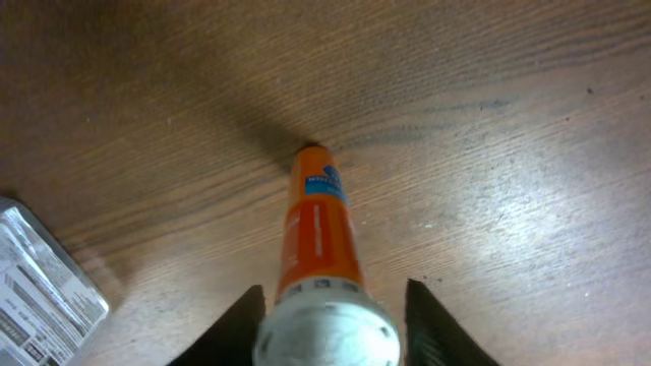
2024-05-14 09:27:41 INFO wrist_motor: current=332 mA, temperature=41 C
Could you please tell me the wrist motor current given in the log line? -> 332 mA
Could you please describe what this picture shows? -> An orange container with a white cap stands on a brown wood-grain surface near dark gripper fingers, with a silvery-white item bearing a barcode at the left edge.
If I'm looking through this camera, how far away is the orange tube at pixel (320,229)? Round it. Write numbers in words. -> Eleven centimetres.
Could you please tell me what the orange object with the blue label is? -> A bottle or tube
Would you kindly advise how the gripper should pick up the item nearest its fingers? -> Gently grip it around its sides
